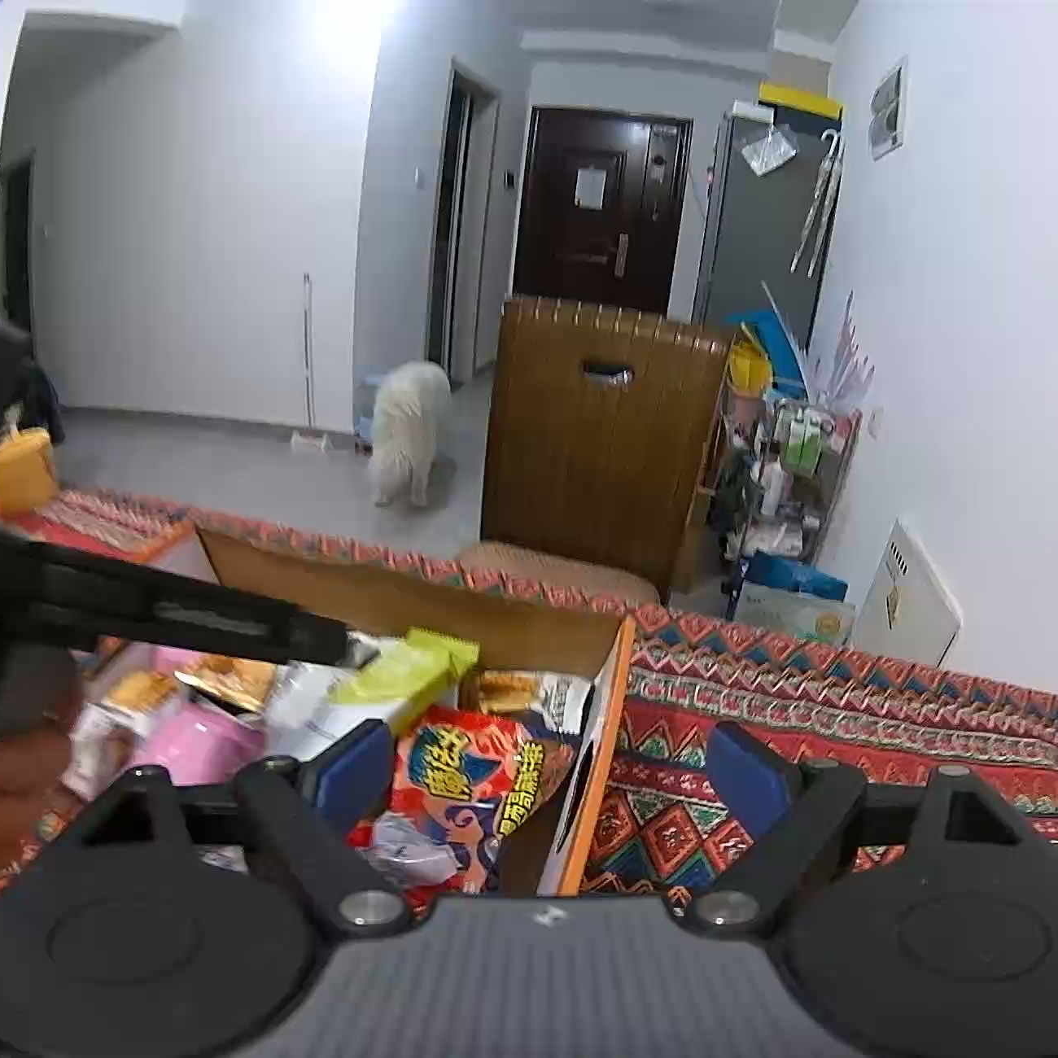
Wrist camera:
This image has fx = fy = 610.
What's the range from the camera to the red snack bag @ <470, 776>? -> 28.8 centimetres.
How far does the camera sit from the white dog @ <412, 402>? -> 198.7 centimetres.
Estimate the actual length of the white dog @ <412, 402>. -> 54.1 centimetres.
